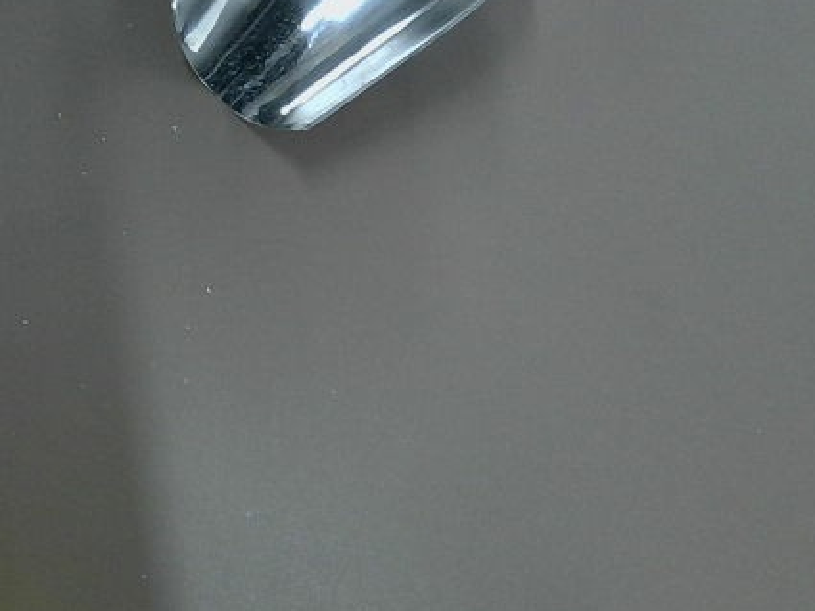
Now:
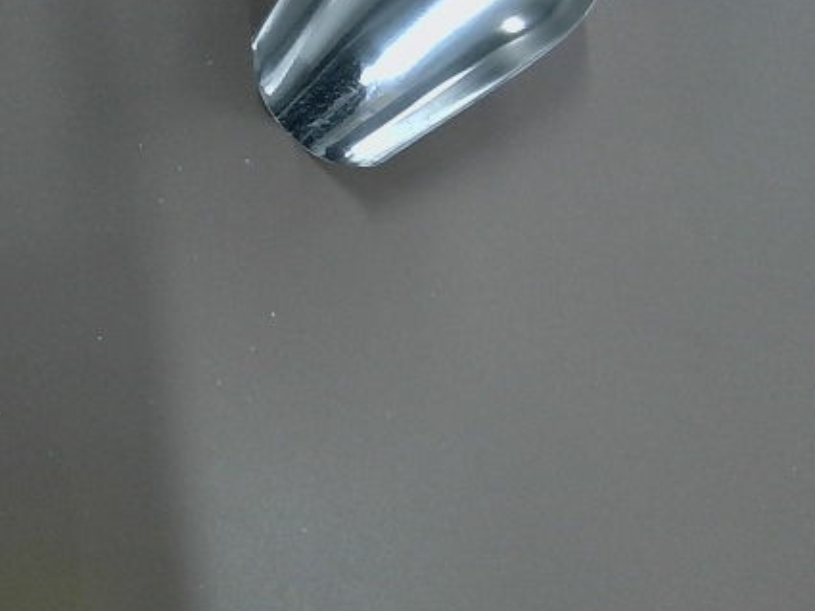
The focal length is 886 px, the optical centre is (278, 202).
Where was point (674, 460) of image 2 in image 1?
[633, 424]
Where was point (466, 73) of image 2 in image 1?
[403, 25]
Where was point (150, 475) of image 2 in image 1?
[86, 463]
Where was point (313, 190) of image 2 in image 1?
[247, 156]
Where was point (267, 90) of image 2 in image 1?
[192, 50]
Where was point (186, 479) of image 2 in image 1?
[125, 466]
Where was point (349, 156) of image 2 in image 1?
[283, 118]
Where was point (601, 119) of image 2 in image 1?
[549, 70]
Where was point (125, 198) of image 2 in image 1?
[47, 171]
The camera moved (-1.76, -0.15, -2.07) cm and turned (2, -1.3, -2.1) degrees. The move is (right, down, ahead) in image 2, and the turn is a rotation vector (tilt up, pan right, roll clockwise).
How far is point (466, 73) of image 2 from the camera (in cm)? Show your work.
Same point in image 1: (403, 25)
Lens distortion: small
Without the rotation = (403, 25) rotated by (-2, 1.3, 2.1) degrees = (429, 61)
Parallax in x = 429 - 466 = -37 px
Pixels from centre = 429 - 278 = 151 px
Depth = (focal length * move right - pixels from centre * move ahead) / parallax = (886 * (-1.76) - 151 * (-2.07)) / (-37) = (-1559.36 - (-312.57)) / (-37) = -1246.79 / (-37) = 33.7 cm
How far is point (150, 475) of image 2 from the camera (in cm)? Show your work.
Same point in image 1: (86, 463)
Lens distortion: small
Without the rotation = (86, 463) rotated by (-2, 1.3, 2.1) degrees = (95, 489)
Parallax in x = 95 - 150 = -55 px
Pixels from centre = 95 - 278 = -183 px
Depth = (focal length * move right - pixels from centre * move ahead) / parallax = (886 * (-1.76) - (-183) * (-2.07)) / (-55) = (-1559.36 - 378.81) / (-55) = -1938.17 / (-55) = 35.2 cm
